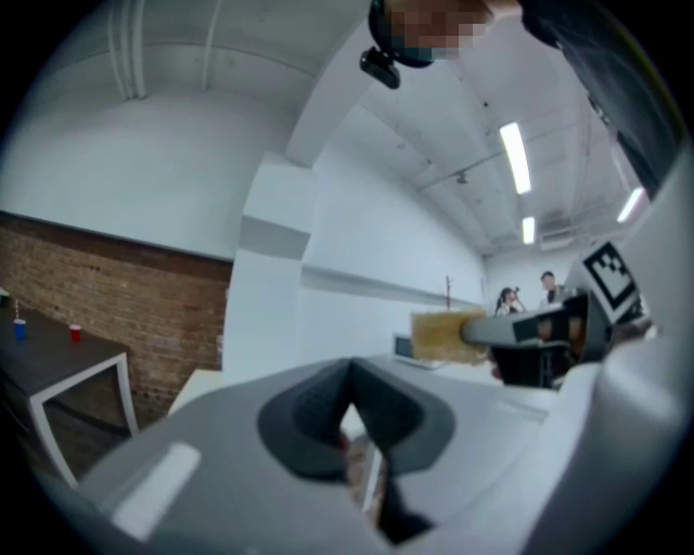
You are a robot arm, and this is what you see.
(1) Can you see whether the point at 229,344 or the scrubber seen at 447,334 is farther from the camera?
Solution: The point at 229,344
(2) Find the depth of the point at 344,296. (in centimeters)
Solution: 131.9 cm
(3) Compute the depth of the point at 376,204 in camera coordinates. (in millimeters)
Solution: 1613 mm
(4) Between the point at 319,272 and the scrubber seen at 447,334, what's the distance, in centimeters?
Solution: 111.7 cm
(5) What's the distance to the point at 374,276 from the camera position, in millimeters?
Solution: 1414 mm
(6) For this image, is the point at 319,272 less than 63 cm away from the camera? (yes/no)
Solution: No
